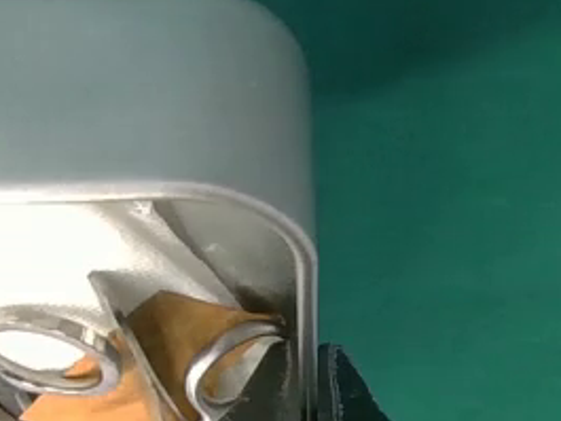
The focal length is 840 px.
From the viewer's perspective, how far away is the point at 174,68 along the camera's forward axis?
0.087m

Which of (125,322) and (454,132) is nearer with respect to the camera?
(125,322)

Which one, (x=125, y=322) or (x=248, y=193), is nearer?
(x=248, y=193)

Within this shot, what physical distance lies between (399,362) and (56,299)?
0.146 m

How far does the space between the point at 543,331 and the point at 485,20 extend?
0.311 feet

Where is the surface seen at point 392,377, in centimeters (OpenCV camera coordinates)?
(3.5, 5.3, 25.8)

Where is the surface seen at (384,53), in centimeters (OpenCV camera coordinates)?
(2.2, -3.3, 17.7)

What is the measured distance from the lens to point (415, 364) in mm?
249

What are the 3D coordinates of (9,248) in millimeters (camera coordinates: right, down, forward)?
(-38, 5, 119)

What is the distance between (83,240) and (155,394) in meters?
0.038

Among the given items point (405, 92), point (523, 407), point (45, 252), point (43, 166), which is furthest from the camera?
point (523, 407)

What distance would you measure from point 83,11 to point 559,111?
113 mm

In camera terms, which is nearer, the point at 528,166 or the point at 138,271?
the point at 138,271

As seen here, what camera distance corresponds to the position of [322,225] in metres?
0.220

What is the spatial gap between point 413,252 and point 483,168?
3.6 cm

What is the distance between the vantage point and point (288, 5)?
0.177 m

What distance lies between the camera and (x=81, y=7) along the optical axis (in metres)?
0.091

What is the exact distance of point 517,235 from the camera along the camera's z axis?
0.200m

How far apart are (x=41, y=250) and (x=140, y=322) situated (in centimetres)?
2.2

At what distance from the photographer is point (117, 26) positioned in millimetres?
90

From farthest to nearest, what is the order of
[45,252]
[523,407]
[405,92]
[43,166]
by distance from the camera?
[523,407]
[405,92]
[45,252]
[43,166]

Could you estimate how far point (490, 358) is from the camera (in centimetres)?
23.6

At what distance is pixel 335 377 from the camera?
4.82 inches
